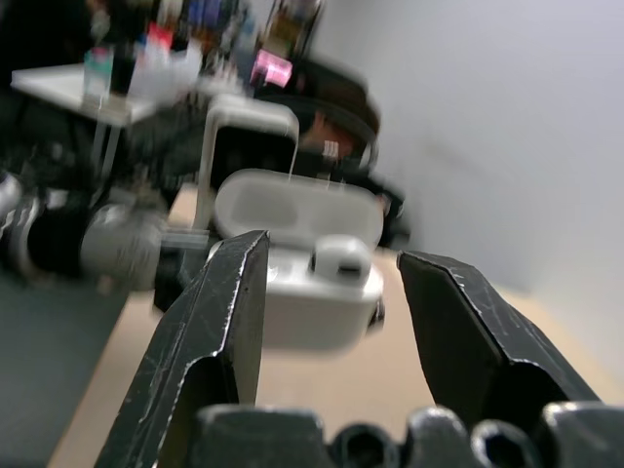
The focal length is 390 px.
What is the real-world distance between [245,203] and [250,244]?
8.9cm

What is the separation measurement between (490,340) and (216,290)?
0.05 m

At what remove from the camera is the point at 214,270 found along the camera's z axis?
71 millimetres

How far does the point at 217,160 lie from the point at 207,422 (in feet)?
0.50

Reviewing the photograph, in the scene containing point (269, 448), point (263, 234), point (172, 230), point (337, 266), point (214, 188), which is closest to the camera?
point (269, 448)

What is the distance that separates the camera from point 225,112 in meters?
0.18

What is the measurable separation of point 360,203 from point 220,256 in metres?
0.09

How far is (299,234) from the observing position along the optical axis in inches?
6.25

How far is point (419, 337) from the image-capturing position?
0.290 feet

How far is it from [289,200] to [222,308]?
0.345 feet

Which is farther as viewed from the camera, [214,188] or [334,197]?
[214,188]

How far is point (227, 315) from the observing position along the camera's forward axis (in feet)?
0.20

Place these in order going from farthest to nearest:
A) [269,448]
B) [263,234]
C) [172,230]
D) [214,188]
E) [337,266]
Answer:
[172,230] → [214,188] → [337,266] → [263,234] → [269,448]

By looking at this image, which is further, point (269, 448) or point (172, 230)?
point (172, 230)

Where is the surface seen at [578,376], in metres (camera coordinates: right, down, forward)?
(0.043, 0.023, 0.061)

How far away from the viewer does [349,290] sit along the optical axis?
12.5 centimetres

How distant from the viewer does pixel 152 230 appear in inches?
10.34

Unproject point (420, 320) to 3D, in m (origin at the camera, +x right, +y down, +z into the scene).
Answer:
(0.025, 0.020, 0.087)

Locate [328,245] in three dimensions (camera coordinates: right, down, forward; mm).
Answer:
(7, 4, 131)

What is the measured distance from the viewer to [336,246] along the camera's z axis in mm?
129

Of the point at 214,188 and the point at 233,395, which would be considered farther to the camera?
the point at 214,188

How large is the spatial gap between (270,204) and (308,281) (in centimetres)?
4.9

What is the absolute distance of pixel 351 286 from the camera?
126 mm
